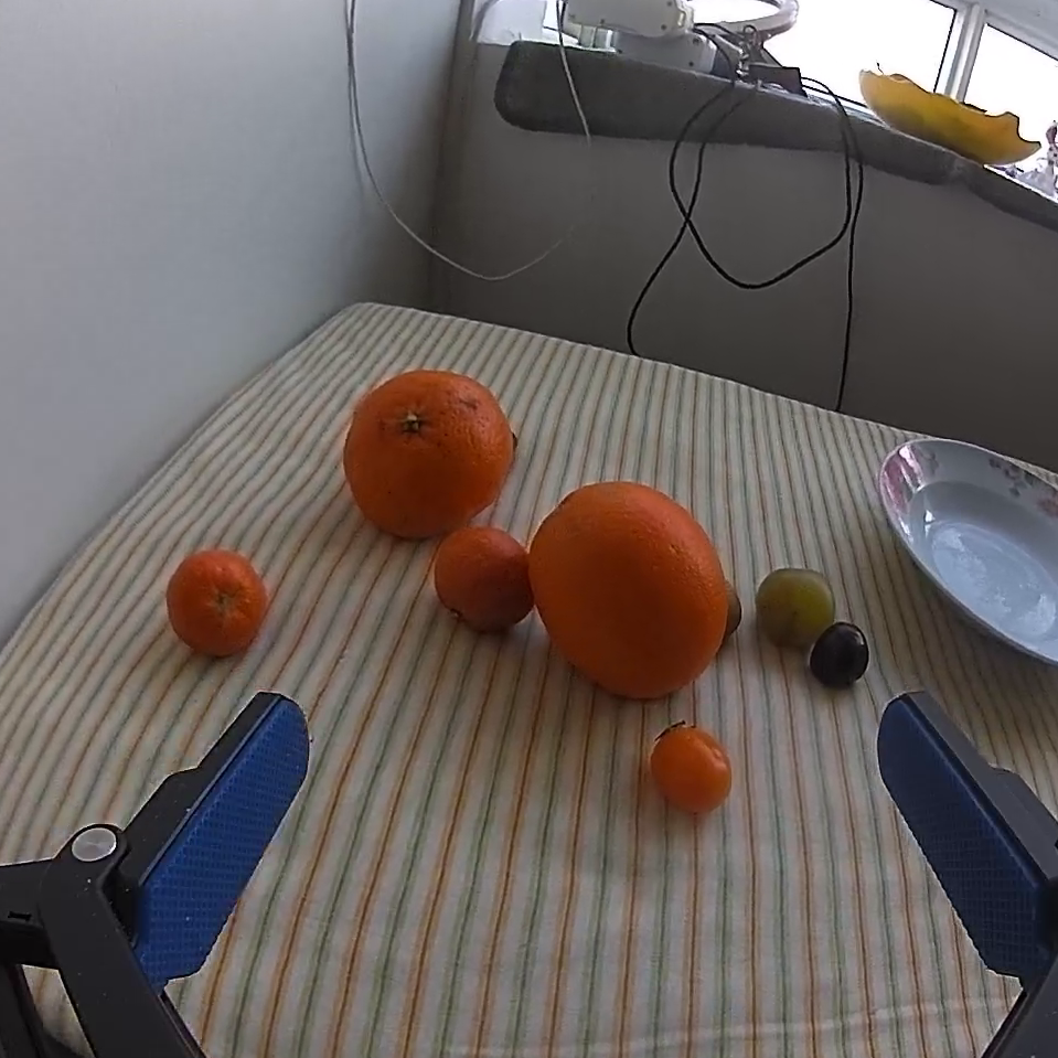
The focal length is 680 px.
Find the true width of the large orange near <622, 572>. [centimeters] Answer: ~7 cm
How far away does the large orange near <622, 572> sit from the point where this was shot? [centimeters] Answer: ~21 cm
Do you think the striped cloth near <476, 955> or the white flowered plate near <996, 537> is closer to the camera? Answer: the striped cloth
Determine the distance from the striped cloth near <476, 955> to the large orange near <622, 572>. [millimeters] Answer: ~122 mm
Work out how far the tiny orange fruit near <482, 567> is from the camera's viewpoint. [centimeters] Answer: ~23 cm
